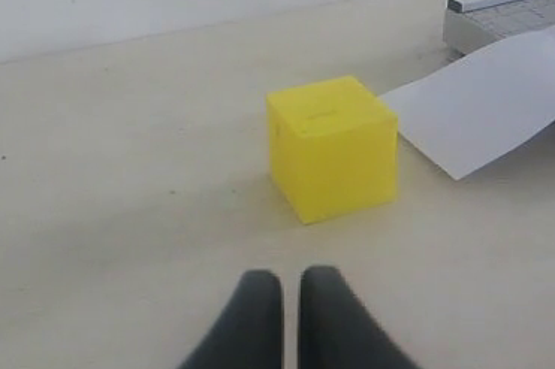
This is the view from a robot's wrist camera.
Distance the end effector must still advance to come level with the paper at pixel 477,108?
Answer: 35.8cm
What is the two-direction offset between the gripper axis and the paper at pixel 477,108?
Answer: right 13.6cm, down 7.0cm
